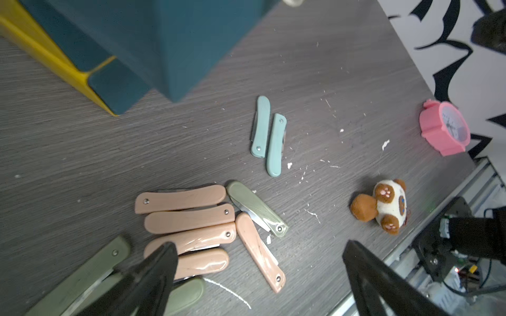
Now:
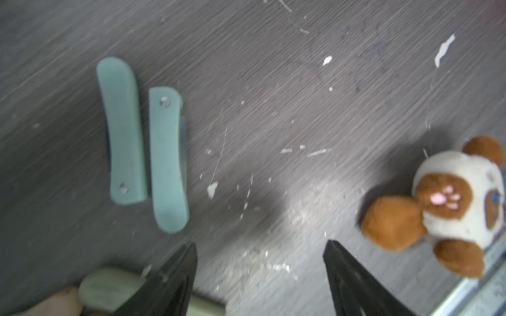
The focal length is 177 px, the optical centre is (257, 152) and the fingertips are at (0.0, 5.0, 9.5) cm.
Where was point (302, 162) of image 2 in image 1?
[328, 168]
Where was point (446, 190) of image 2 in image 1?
[385, 189]
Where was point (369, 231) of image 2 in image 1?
[354, 209]
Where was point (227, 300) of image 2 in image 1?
[287, 222]
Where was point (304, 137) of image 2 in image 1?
[329, 158]
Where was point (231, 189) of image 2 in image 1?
[297, 168]
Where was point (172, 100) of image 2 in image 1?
[284, 121]
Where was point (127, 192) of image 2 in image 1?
[259, 150]
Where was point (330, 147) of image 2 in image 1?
[339, 166]
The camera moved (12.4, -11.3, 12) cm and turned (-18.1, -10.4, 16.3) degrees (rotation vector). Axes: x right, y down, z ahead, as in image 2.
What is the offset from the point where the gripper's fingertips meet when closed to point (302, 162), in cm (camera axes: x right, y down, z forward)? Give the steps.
Match in image 1: (328, 168)
Lens distortion: small
Corrected for the turn = (328, 168) rotated by (18.1, 10.4, -16.3) degrees = (366, 82)
Disparity in y = 82 - 162 = -80 px
Pixels from centre = 82 - 152 = -70 px
Depth = (focal length * move down - pixels from centre * move ahead) / disparity = (177 * (-11.3) - (-70) * 12) / (-80) = (-2000.1 - (-840)) / (-80) = -1160.1 / (-80) = 14.5 cm
Right of the camera = (x - centre x) * depth / focal length = (302 - 257) * 14.5 / 177 = 3.7 cm
Down from the camera = (y - centre y) * depth / focal length = (162 - 152) * 14.5 / 177 = 0.8 cm
Offset = (right, down, depth) - fingertips = (3.7, 0.8, 14.5) - (0.0, 5.0, 9.5) = (3.7, -4.2, 5.0) cm
If I closed now, would that point be between the fingertips? no
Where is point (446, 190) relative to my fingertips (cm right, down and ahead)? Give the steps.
Match in image 1: (385, 189)
Lens distortion: small
Corrected for the turn = (385, 189) rotated by (18.1, 10.4, -16.3) degrees = (443, 85)
Disparity in y = 85 - 190 = -105 px
Pixels from centre = 85 - 152 = -67 px
Depth = (focal length * move down - pixels from centre * move ahead) / disparity = (177 * (-11.3) - (-67) * 12) / (-105) = (-2000.1 - (-804)) / (-105) = -1196.1 / (-105) = 11.4 cm
Right of the camera = (x - centre x) * depth / focal length = (446 - 257) * 11.4 / 177 = 12.2 cm
Down from the camera = (y - centre y) * depth / focal length = (190 - 152) * 11.4 / 177 = 2.4 cm
Offset = (right, down, depth) - fingertips = (12.2, 2.4, 11.4) - (0.0, 5.0, 9.5) = (12.2, -2.6, 1.9) cm
If I closed now, would that point be between the fingertips? no
